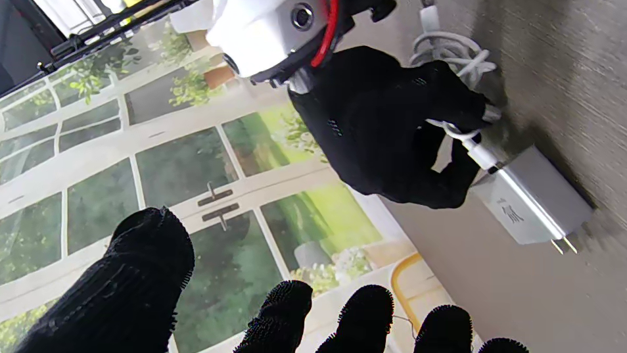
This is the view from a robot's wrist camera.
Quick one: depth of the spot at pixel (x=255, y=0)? Approximately 18.2 centimeters.
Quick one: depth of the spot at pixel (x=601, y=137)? Approximately 19.1 centimeters.
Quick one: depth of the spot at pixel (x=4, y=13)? Approximately 358.8 centimeters.
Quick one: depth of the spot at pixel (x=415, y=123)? Approximately 21.9 centimeters.
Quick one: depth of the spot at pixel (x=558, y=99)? Approximately 20.7 centimeters.
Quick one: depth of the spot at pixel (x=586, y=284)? Approximately 24.5 centimeters.
